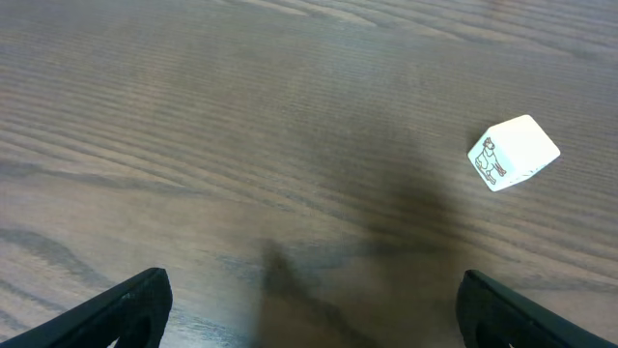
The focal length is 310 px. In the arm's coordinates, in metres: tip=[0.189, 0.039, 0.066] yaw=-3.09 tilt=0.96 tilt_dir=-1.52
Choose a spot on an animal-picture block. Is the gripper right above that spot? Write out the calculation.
Animal-picture block: pixel (514, 153)
Spot straight below the gripper: (309, 310)
Error right in the picture ≈ 0.113 m
Error up in the picture ≈ 0.077 m
Picture right, in the arm's axes = (cos(yaw), sin(yaw)) = (cos(-3.09), sin(-3.09)) = (-0.999, -0.052)
Picture up, in the arm's axes = (-sin(yaw), cos(yaw)) = (0.052, -0.999)
Move = error right × picture right + error up × picture up = 0.113 × (-0.999, -0.052) + 0.077 × (0.052, -0.999) = (-0.109, -0.083) m
Goal = tip + move = (0.189, 0.039) + (-0.109, -0.083) = (0.080, -0.044) m
Distance to move = √((-0.109)² + (-0.083)²) = 0.137 m
Lined up (within 0.02 m)? 0.137 ≥ 0.02, so no
